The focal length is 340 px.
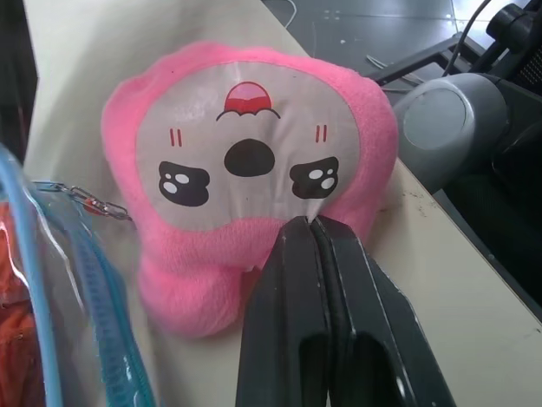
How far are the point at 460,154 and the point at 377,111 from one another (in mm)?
237

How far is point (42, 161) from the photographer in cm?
18.1

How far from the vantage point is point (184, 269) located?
0.11 m

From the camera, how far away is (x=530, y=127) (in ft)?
0.89

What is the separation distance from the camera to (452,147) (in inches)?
11.67

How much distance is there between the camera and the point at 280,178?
10.0cm

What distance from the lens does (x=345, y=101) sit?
0.330 feet

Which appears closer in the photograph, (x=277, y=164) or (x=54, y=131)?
(x=277, y=164)

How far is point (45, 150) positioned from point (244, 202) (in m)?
0.15

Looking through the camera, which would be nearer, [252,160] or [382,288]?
[382,288]

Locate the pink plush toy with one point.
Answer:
[245,167]

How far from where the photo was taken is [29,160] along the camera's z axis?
181mm

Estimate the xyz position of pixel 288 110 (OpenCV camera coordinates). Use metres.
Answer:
(0.005, -0.026, 0.097)

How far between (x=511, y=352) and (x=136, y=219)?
14.4 cm

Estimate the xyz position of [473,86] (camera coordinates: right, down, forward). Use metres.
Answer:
(0.174, -0.101, 0.291)

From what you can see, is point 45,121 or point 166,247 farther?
point 45,121

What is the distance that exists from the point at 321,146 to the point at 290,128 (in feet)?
0.03

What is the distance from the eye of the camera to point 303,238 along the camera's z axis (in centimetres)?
8.0
